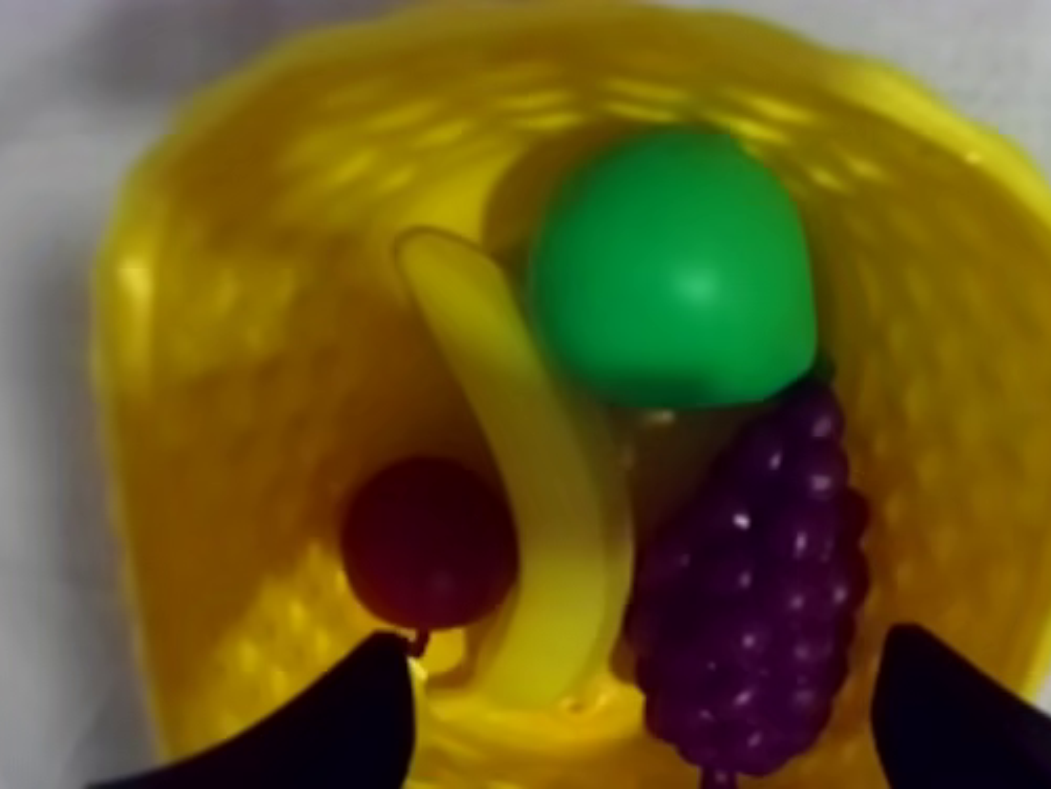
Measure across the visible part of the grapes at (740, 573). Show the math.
True size ~ 6.1 cm
Edges: (650, 552), (864, 604)
Size in the image = sqrt((864 - 650)**2 + (604 - 552)**2) = 220 px
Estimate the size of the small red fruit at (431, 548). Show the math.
True size ~ 4.8 cm
Edges: (386, 469), (473, 622)
Size in the image = sqrt((473 - 386)**2 + (622 - 469)**2) = 176 px
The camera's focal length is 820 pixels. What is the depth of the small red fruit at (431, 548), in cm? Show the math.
Depth = focal length * true size / size in the image = 820 * 4.8 / 176 = 22.4 cm
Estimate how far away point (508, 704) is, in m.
0.241
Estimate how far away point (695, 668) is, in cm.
20.9
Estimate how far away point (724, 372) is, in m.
0.186
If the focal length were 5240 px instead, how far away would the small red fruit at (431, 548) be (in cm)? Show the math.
Depth = focal length * true size / size in the image = 5240 * 4.8 / 176 = 142.9 cm
